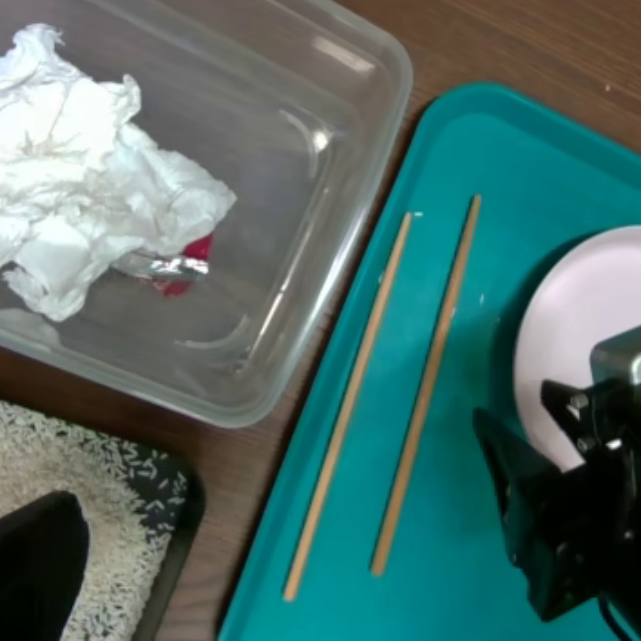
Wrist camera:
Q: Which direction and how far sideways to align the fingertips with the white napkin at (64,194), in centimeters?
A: 14.2 centimeters left.
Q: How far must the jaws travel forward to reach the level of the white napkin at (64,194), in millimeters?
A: 198 millimeters.
